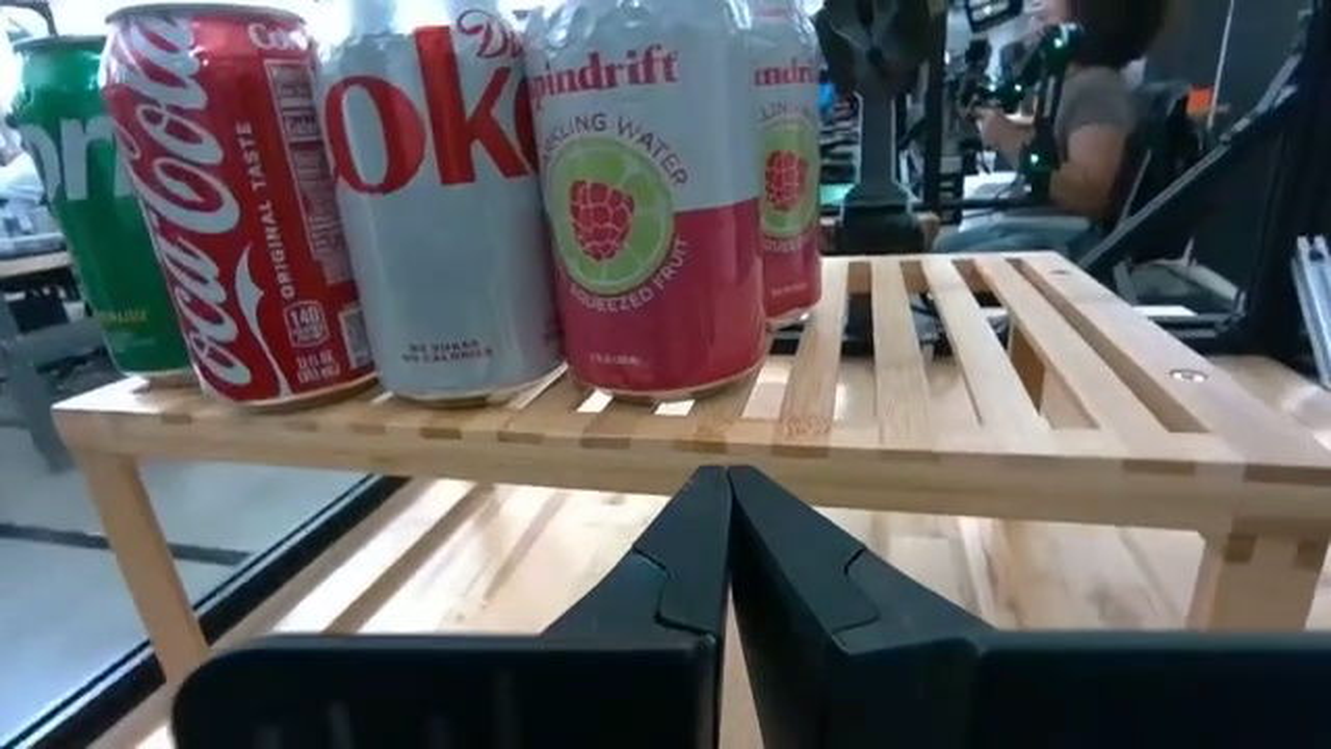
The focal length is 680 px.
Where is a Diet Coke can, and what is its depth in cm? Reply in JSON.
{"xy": [423, 82], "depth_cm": 17.7}
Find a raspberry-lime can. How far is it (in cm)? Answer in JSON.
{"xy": [639, 71], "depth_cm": 16.8}
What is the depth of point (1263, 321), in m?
0.63
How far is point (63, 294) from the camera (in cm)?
283.1
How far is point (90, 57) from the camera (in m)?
0.22
